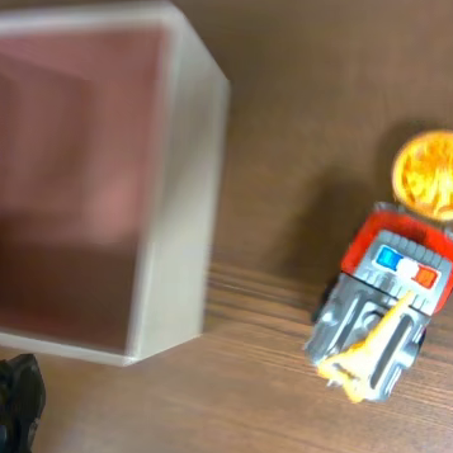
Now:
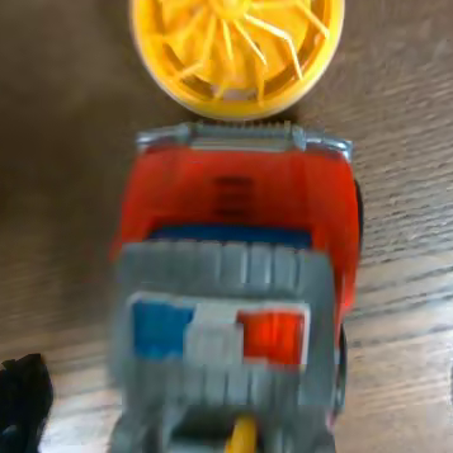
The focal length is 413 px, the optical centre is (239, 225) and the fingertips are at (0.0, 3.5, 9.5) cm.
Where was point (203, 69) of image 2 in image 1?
[416, 190]
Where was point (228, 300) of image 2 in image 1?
[415, 260]
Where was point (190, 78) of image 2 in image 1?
[409, 191]
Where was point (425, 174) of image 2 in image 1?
out of view
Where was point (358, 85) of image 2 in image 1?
out of view
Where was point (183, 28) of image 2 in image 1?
[416, 172]
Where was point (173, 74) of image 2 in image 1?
[403, 187]
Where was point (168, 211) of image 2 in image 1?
[394, 229]
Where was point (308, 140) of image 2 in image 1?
[450, 233]
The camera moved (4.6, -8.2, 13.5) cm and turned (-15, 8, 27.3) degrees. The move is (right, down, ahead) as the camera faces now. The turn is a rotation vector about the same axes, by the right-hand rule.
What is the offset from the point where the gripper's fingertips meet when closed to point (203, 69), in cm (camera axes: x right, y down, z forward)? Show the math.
Match in image 1: (416, 190)
Lens distortion: small
Without the rotation = (416, 190) rotated by (15, -8, -27.3) degrees = (302, 15)
Disparity in x = 302 - 203 = 99 px
Pixels from centre = 302 - 239 = 63 px
Depth = (focal length · move right - pixels from centre · move ahead) / disparity = (413 · 4.6 - 63 · 13.5) / 99 = (1899.8 - 850.5) / 99 = 1049.3 / 99 = 10.6 cm
Right of the camera = (x - centre x) · depth / focal length = (203 - 239) · 10.6 / 413 = -0.9 cm
Down from the camera = (y - centre y) · depth / focal length = (69 - 225) · 10.6 / 413 = -4.0 cm
Offset = (right, down, depth) - fingertips = (-0.9, -4.0, 10.6) - (0.0, 3.5, 9.5) = (-0.9, -7.5, 1.1) cm
Would closing now pinch that exact spot? no
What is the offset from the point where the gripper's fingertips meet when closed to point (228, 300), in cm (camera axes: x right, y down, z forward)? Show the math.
Match in image 1: (415, 260)
Lens distortion: small
Without the rotation = (415, 260) rotated by (15, -8, -27.3) degrees = (328, 85)
Disparity in y = 85 - 300 = -215 px
Pixels from centre = 85 - 225 = -140 px
Depth = (focal length · move down - pixels from centre · move ahead) / disparity = (413 · (-8.2) - (-140) · 13.5) / (-215) = (-3386.6 - (-1890)) / (-215) = -1496.6 / (-215) = 7.0 cm
Right of the camera = (x - centre x) · depth / focal length = (228 - 239) · 7.0 / 413 = -0.2 cm
Down from the camera = (y - centre y) · depth / focal length = (300 - 225) · 7.0 / 413 = 1.3 cm
Offset = (right, down, depth) - fingertips = (-0.2, 1.3, 7.0) - (0.0, 3.5, 9.5) = (-0.2, -2.2, -2.5) cm
Would closing now pinch that exact spot? no
